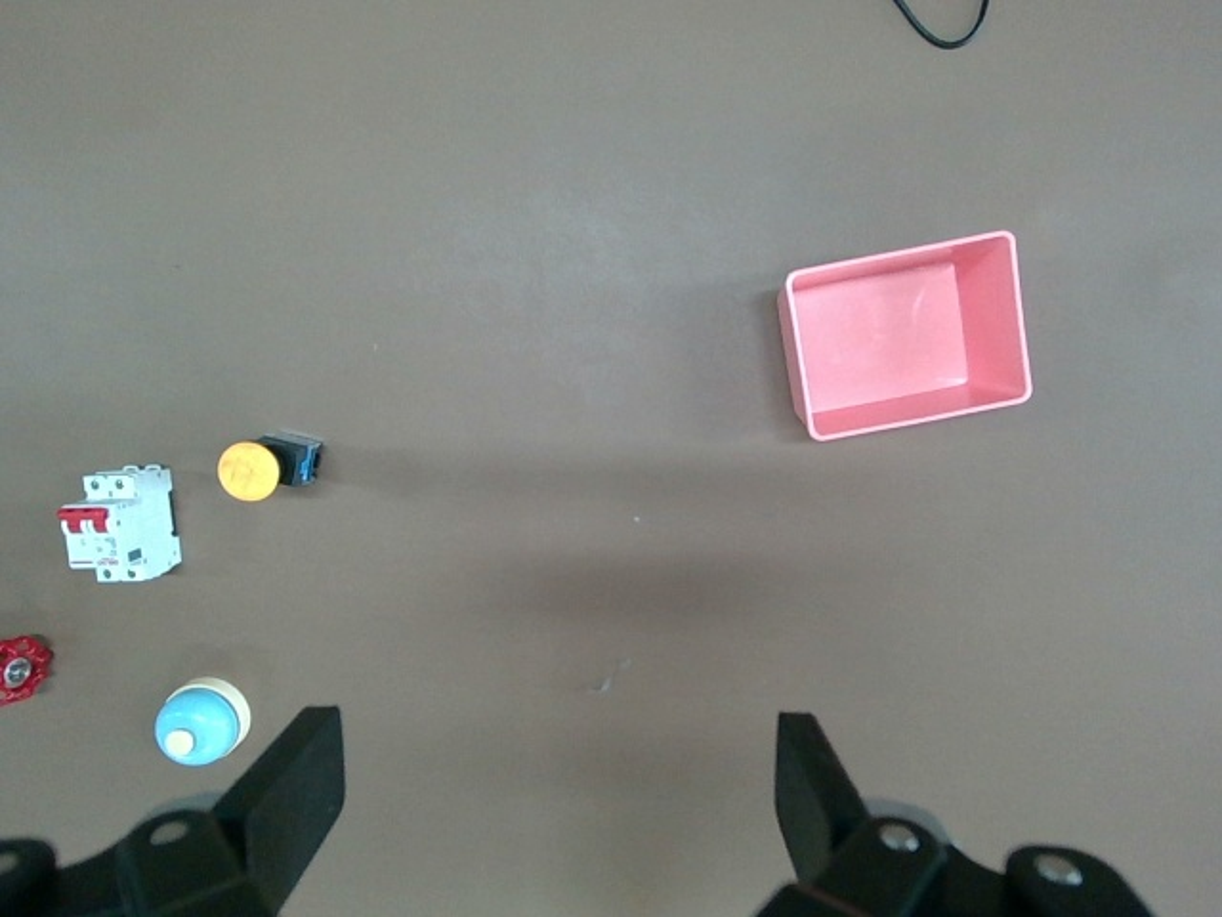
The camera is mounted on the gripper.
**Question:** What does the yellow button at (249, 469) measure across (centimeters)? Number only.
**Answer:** 3.9

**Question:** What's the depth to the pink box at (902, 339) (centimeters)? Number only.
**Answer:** 53.0

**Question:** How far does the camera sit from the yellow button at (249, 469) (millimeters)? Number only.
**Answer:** 474

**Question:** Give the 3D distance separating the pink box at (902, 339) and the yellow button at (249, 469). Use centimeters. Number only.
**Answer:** 45.6

